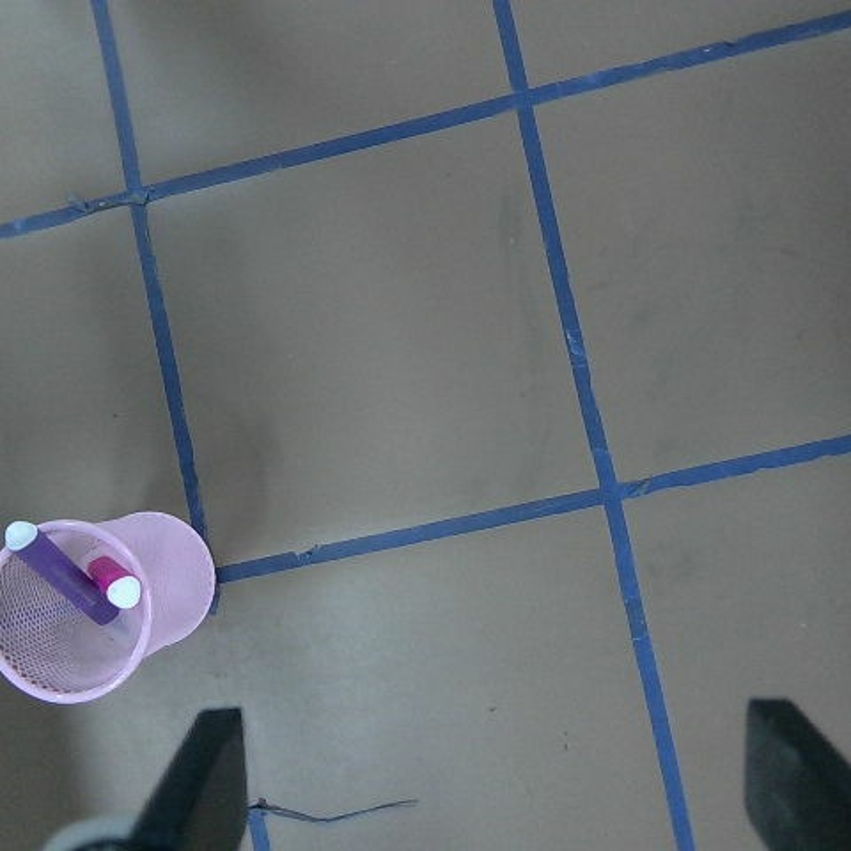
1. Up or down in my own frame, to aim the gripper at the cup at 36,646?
down
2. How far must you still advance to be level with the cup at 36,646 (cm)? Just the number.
26.8
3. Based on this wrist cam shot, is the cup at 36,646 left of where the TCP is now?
yes
